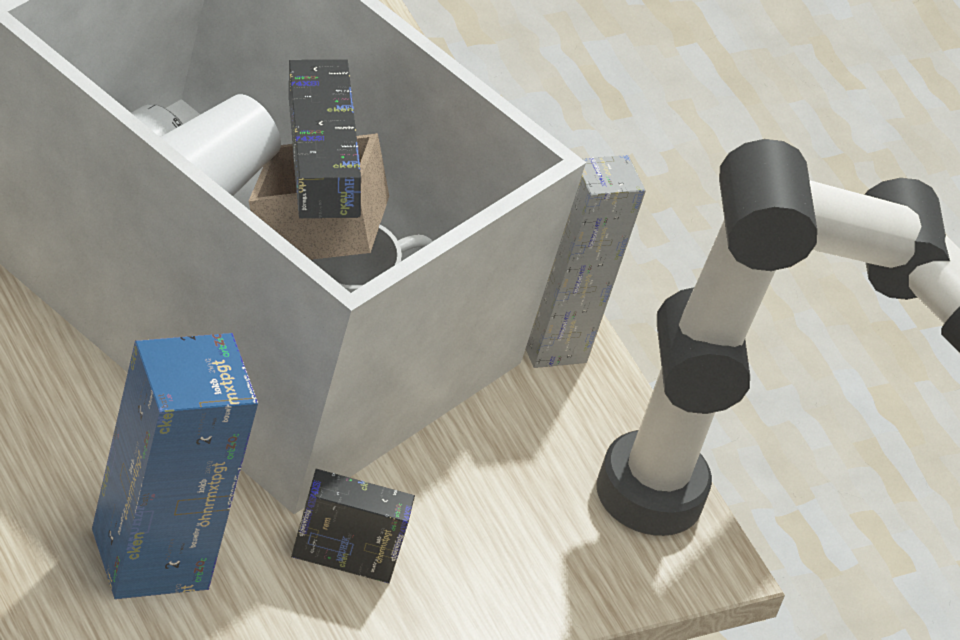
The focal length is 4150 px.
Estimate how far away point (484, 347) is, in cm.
316.5
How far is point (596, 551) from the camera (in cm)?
312.2
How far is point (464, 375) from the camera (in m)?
3.17
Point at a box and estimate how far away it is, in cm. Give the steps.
Position in the image: (353, 526)
Opposite edges: (303, 512), (403, 539)
Apparent span = sqrt((403 - 303)**2 + (539 - 512)**2) = 104 px
Physical span ~ 7.5 cm
Depth = focal length * physical span / apparent span = 4150 * 7.5 / 104 = 299.3 cm
